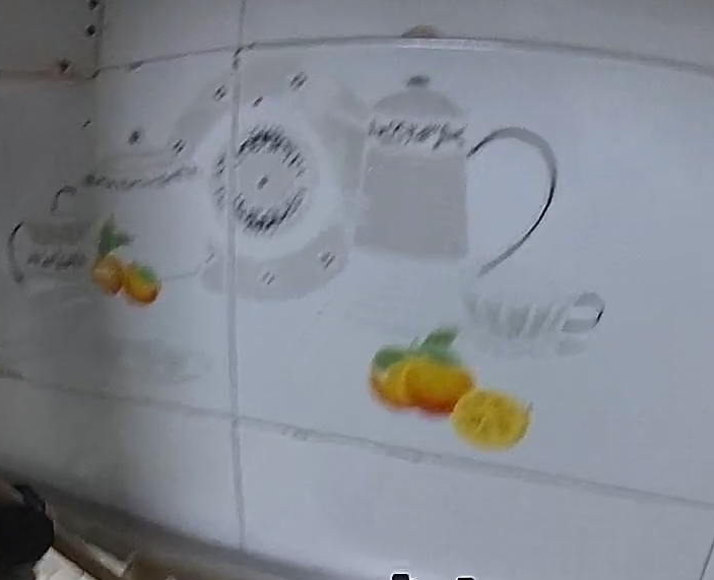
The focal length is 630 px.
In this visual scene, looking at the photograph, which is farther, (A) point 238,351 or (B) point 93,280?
(B) point 93,280

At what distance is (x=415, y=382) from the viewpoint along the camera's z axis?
372 mm

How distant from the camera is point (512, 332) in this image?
345mm

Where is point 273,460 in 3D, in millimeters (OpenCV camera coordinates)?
(-59, 117, 422)

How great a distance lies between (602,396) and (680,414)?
0.05 meters

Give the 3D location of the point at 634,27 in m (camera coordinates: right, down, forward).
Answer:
(0.140, -0.148, 0.292)

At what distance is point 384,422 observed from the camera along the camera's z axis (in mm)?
385

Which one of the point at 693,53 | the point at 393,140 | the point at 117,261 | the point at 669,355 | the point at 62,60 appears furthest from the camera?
the point at 117,261

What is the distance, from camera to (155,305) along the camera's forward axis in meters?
0.43

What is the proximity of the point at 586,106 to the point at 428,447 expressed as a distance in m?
0.22

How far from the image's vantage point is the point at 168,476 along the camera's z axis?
18.26 inches

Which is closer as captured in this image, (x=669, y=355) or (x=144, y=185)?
(x=669, y=355)

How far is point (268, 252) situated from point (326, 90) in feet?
0.35

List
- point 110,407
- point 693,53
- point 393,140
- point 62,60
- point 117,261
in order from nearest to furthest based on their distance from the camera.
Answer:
point 693,53
point 393,140
point 62,60
point 117,261
point 110,407

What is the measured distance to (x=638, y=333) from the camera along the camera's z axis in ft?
1.04

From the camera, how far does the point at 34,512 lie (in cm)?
15.3

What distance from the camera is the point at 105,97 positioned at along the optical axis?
1.374 feet

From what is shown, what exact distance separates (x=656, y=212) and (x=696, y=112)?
61 millimetres

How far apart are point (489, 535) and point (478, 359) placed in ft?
0.39

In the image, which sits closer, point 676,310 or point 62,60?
point 676,310

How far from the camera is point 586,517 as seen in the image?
0.35 meters

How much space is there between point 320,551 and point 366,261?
0.21 metres

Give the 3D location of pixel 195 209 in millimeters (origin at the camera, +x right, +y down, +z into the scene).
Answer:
(-107, -56, 407)
